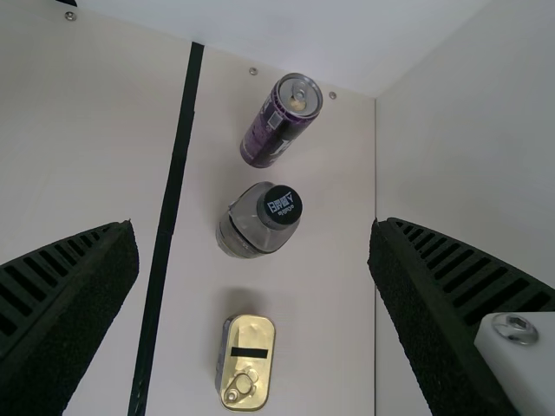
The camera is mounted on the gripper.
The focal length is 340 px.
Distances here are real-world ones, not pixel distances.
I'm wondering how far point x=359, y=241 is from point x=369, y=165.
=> About 13.3 cm
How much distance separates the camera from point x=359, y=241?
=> About 52.3 cm
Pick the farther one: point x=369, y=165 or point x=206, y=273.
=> Point x=369, y=165
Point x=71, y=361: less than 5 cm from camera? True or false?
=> False
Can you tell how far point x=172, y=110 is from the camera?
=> About 47.0 cm
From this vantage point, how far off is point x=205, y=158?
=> About 47.0 cm
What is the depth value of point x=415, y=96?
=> About 50.8 cm
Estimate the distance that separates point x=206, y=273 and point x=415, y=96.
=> About 39.5 cm
